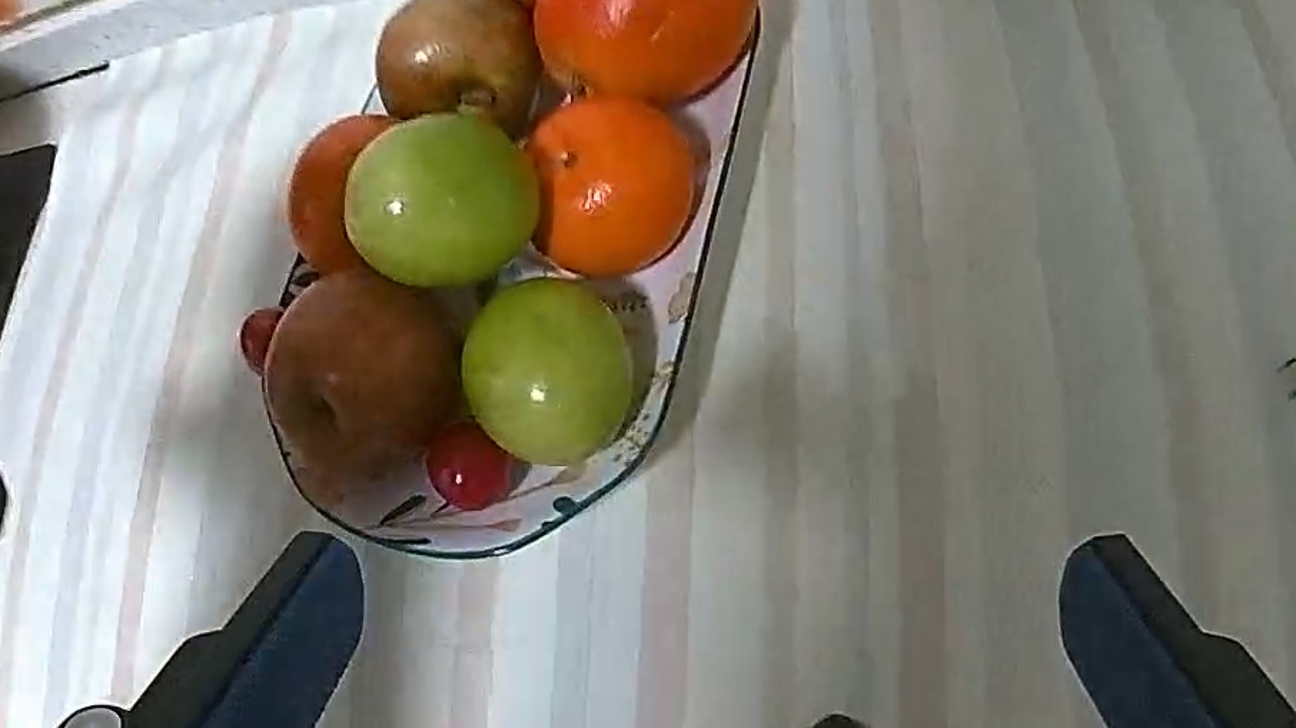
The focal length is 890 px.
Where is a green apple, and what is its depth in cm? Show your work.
Position in the image: (542, 364)
Edge pixels: (517, 283), (576, 460)
Span in pixels = √((576 − 517)² + (460 − 283)²) = 187 px
Real span ≈ 5.7 cm
Distance from the camera = focal length × real span / span in pixels = 890 × 5.7 / 187 = 27.1 cm
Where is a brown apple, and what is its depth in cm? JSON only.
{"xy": [359, 384], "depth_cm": 25.1}
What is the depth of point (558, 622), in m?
0.277
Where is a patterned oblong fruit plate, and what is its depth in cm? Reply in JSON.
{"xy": [399, 512], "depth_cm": 28.0}
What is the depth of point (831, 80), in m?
0.356
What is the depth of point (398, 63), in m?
0.310
